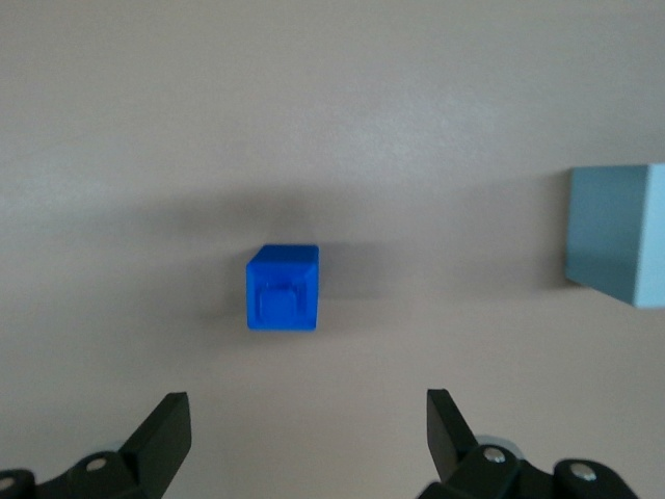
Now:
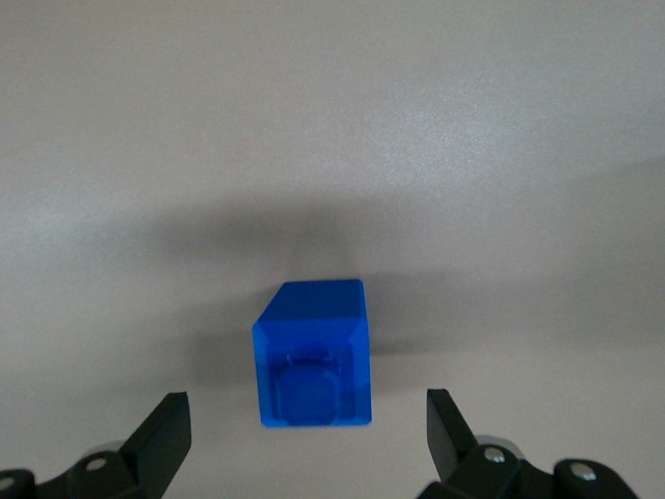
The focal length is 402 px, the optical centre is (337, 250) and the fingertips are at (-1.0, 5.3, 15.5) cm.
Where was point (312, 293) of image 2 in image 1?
[283, 251]
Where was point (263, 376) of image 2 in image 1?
[251, 295]
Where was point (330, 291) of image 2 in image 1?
[296, 251]
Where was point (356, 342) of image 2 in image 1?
[309, 277]
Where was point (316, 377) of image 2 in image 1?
[283, 296]
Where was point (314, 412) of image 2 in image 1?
[281, 316]
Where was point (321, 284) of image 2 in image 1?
[290, 246]
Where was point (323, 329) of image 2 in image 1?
[289, 268]
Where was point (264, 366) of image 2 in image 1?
[252, 289]
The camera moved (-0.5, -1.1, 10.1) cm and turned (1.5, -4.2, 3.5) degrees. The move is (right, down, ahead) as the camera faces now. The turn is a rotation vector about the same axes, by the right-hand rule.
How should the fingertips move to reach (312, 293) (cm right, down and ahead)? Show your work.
In image 1: (283, 251)
Lens distortion: small
Corrected for the turn = (283, 251) rotated by (-1.5, 4.2, -3.5) degrees = (313, 264)
Shift in y = 264 - 293 = -29 px
Pixels from centre = 264 - 250 = 14 px
Depth = (focal length * move down - pixels from centre * move ahead) / shift = (402 * (-1.1) - 14 * 10.1) / (-29) = (-442.2 - 141.4) / (-29) = -583.6 / (-29) = 20.1 cm
Right of the camera = (x - centre x) * depth / focal length = (312 - 337) * 20.1 / 402 = -1.3 cm
Down from the camera = (y - centre y) * depth / focal length = (293 - 250) * 20.1 / 402 = 2.2 cm
From the fingertips = (right, down, depth) - fingertips = (-1.3, 2.2, 20.1) - (-1.0, 5.3, 15.5) = (-0.3, -3.1, 4.6) cm
Would the fingertips close on that exact spot? no
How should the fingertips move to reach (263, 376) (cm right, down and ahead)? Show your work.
In image 1: (251, 295)
Lens distortion: small
Corrected for the turn = (251, 295) rotated by (-1.5, 4.2, -3.5) degrees = (284, 309)
Shift in y = 309 - 376 = -67 px
Pixels from centre = 309 - 250 = 59 px
Depth = (focal length * move down - pixels from centre * move ahead) / shift = (402 * (-1.1) - 59 * 10.1) / (-67) = (-442.2 - 595.9) / (-67) = -1038.1 / (-67) = 15.5 cm
Right of the camera = (x - centre x) * depth / focal length = (263 - 337) * 15.5 / 402 = -2.9 cm
Down from the camera = (y - centre y) * depth / focal length = (376 - 250) * 15.5 / 402 = 4.9 cm
From the fingertips = (right, down, depth) - fingertips = (-2.9, 4.9, 15.5) - (-1.0, 5.3, 15.5) = (-1.9, -0.4, 0.0) cm
Would the fingertips close on that exact spot? yes
